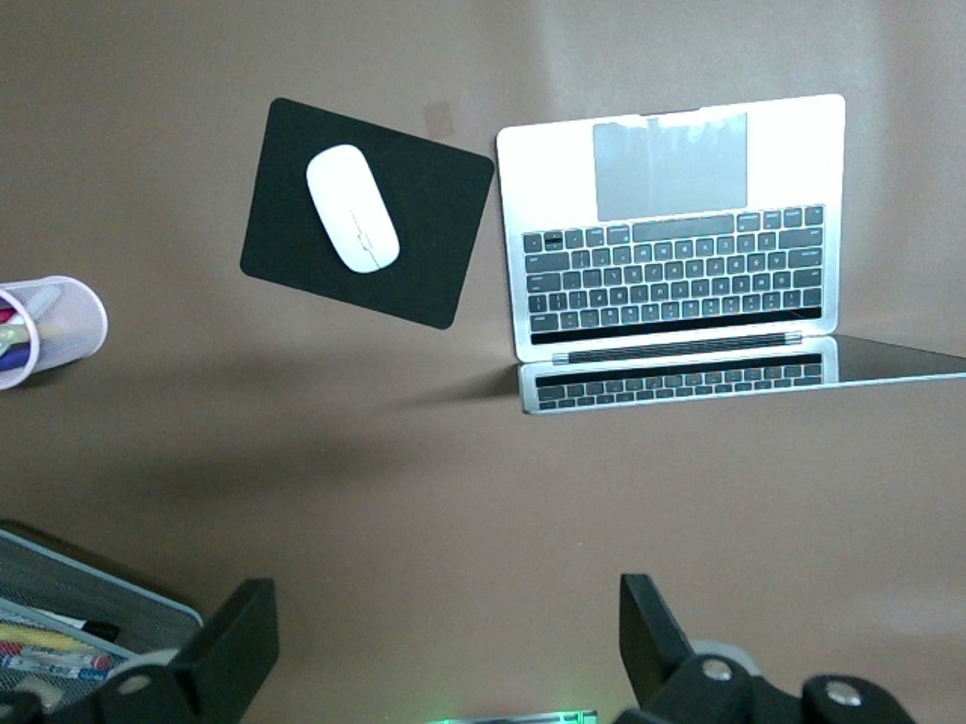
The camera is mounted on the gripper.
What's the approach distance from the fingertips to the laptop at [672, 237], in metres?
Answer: 0.377 metres or so.
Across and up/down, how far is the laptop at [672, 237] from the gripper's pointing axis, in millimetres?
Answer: Move 176 millimetres to the right and 148 millimetres up.
